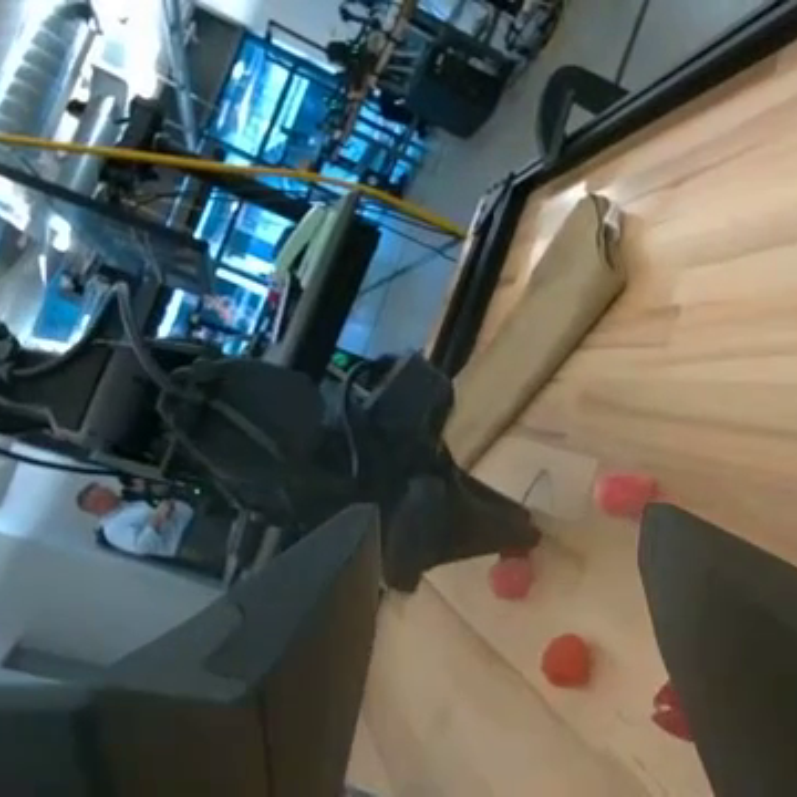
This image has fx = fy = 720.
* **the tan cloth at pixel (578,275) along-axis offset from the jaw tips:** 41.0 centimetres.
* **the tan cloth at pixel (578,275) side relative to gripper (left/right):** Right.
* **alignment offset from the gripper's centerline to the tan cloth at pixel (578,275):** Right by 7.7 centimetres and down by 3.8 centimetres.
